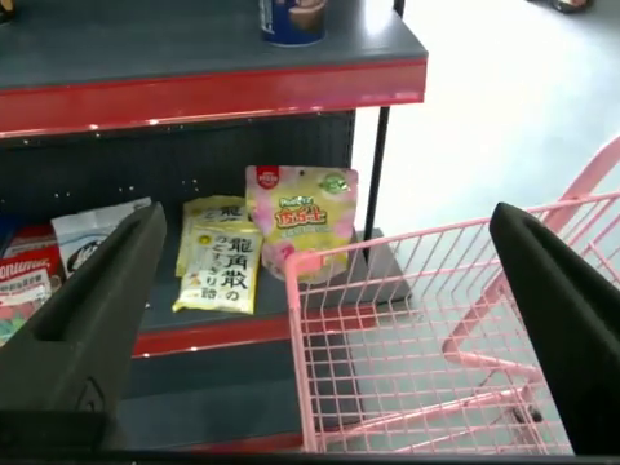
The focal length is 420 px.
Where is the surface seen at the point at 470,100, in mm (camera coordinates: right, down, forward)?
(809, -663, 2167)

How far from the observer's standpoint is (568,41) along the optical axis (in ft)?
8.579

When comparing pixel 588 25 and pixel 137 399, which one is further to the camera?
pixel 588 25

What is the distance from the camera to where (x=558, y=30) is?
2.720 metres

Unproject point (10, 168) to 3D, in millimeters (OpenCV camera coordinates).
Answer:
(-553, -119, 770)

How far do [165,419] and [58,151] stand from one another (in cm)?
63.0

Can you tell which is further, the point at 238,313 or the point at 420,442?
the point at 420,442

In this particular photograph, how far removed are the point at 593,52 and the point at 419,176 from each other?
162.3 centimetres

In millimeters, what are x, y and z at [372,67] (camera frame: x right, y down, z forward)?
(61, -159, 415)

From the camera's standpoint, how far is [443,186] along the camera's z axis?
1.724m

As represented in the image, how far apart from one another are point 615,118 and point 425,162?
3.242 ft

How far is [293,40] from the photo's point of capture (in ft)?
1.388

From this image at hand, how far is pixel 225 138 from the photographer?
808 millimetres

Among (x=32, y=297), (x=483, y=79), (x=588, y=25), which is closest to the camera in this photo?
(x=32, y=297)

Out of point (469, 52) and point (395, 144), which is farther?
point (469, 52)

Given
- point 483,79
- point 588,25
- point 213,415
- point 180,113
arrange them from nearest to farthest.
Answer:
point 180,113, point 213,415, point 483,79, point 588,25

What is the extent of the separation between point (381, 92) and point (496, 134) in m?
1.749

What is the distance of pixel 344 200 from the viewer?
25.80 inches

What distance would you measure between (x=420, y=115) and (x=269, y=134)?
4.817ft

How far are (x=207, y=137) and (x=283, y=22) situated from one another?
1.396 ft

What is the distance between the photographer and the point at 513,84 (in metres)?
2.268

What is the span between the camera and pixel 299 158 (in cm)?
85.8

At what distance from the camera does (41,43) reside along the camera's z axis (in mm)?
440
